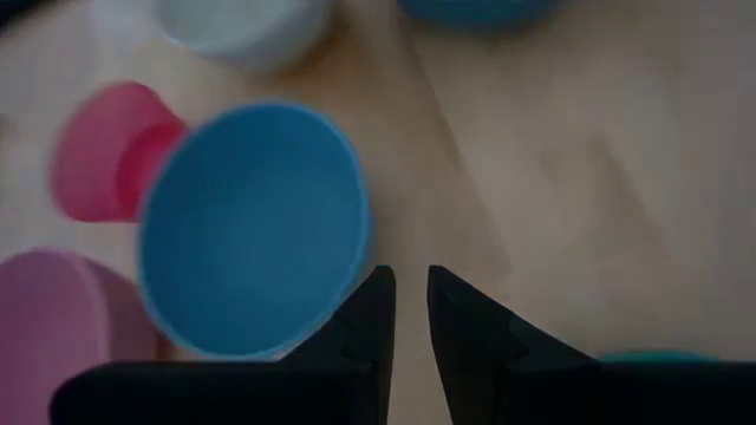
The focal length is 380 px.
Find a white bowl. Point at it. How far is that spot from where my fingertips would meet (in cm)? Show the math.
Where the fingertips would meet: at (416, 283), depth: about 11.0 cm
White bowl: at (255, 34), depth: about 25.1 cm
Forward = object depth - fingertip depth = 25.1 - 11.0 = 14.1 cm
Right of the fingertips: about -9.3 cm
Down from the fingertips: about -13.9 cm
Straight-line distance = sqrt(forward^2 + right^2 + down^2) = sqrt(14.1^2 + (-9.3)^2 + (-13.9)^2) = 21.9 cm
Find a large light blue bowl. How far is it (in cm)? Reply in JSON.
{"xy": [255, 235], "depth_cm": 27.7}
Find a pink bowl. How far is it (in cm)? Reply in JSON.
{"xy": [75, 322], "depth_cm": 30.1}
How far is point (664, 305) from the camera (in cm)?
21.2
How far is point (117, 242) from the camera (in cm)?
33.7
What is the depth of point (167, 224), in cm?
24.8
